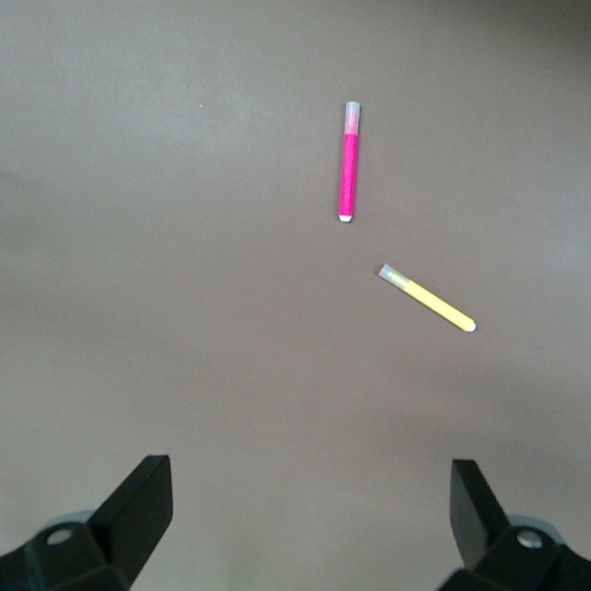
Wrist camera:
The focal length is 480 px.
**how should u move the fingers to reach the magenta pen near (350, 163) (side, height, depth)
(Unit: centimeters)**
right by 1.7 cm / up by 16.8 cm / forward by 40.4 cm

**To aim at the yellow pen near (426, 299), where should the TCP go, across and up or down, in centimeters?**
right by 10.9 cm / up by 0.9 cm

**Tell me the along-axis distance from the gripper's tips to the yellow pen near (426, 299). (Unit: centimeters)**
41.1 cm

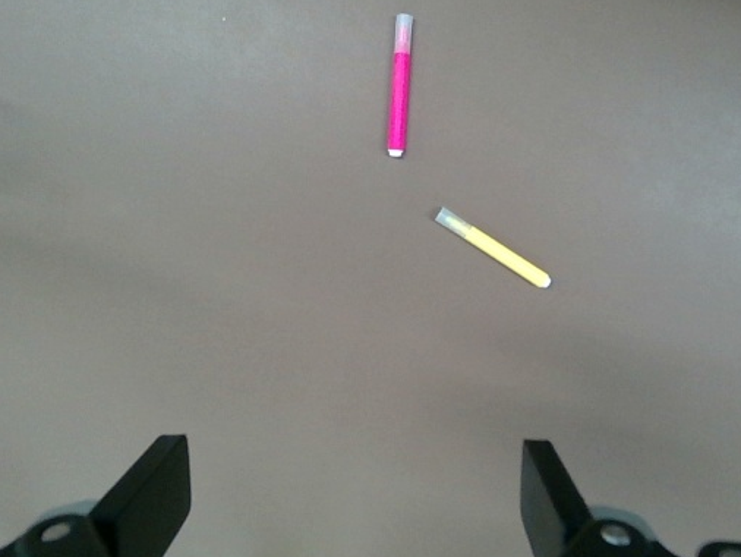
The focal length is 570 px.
**how should u move the fingers to reach the magenta pen near (399, 88) (side, height, depth)
(Unit: centimeters)**
right by 1.5 cm / up by 16.7 cm / forward by 40.4 cm

**To aim at the yellow pen near (494, 249), where should the TCP go, across and up or down, in centimeters?**
right by 11.0 cm / up by 0.9 cm

**Tell me the along-axis distance from the gripper's tips to the yellow pen near (494, 249). (Unit: centimeters)**
41.1 cm

